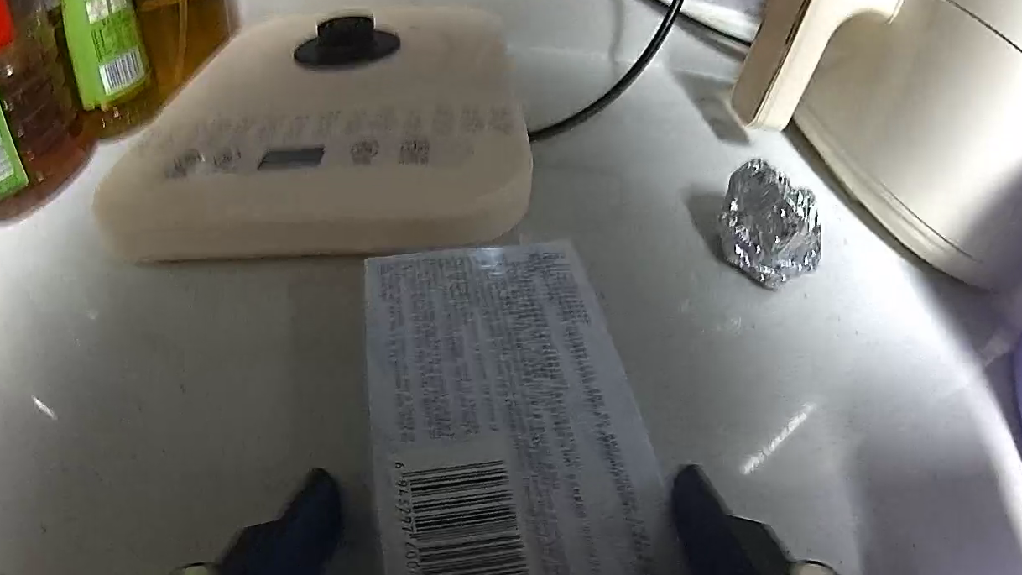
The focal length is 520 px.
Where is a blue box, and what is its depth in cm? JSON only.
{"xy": [503, 424], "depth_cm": 11.5}
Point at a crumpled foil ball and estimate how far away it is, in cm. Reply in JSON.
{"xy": [772, 222], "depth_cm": 17.0}
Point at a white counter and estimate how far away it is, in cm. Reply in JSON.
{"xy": [168, 390], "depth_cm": 13.5}
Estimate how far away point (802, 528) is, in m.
0.13
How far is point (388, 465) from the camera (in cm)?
10.7
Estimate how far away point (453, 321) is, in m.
0.13
